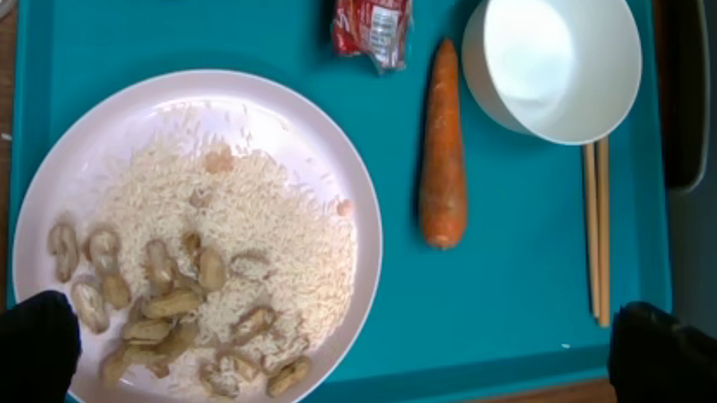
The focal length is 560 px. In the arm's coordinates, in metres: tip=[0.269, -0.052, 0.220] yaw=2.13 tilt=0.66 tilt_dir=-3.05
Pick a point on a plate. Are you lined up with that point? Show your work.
Plate: pixel (197, 246)
Going straight down, the gripper lands at: (207, 232)
Offset right in the picture ≈ -0.006 m
Offset up in the picture ≈ -0.007 m
Picture right, in the arm's axes = (cos(yaw), sin(yaw)) = (cos(2.13), sin(2.13)) = (-0.531, 0.848)
Picture up, in the arm's axes = (-sin(yaw), cos(yaw)) = (-0.848, -0.531)
Move = offset right · picture right + offset up · picture up = -0.006 · (-0.531, 0.848) + (-0.007) · (-0.848, -0.531) = (0.009, -0.001) m
Target = tip + move = (0.269, -0.052) + (0.009, -0.001) = (0.278, -0.053) m
Distance to move = √(0.009² + (-0.001)²) = 0.009 m
Lined up (within 0.02 m)? 0.009 < 0.02, so yes
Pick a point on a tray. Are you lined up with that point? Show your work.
Tray: pixel (517, 279)
Going straight down, the gripper lands at: (207, 232)
Offset right in the picture ≈ 0.203 m
Offset up in the picture ≈ -0.034 m
Picture right, in the arm's axes = (cos(yaw), sin(yaw)) = (cos(2.13), sin(2.13)) = (-0.531, 0.848)
Picture up, in the arm's axes = (-sin(yaw), cos(yaw)) = (-0.848, -0.531)
Move = offset right · picture right + offset up · picture up = 0.203 · (-0.531, 0.848) + (-0.034) · (-0.848, -0.531) = (-0.079, 0.190) m
Target = tip + move = (0.269, -0.052) + (-0.079, 0.190) = (0.190, 0.138) m
Distance to move = √((-0.079)² + 0.190²) = 0.206 m
Lined up (within 0.02 m)? 0.206 ≥ 0.02, so no
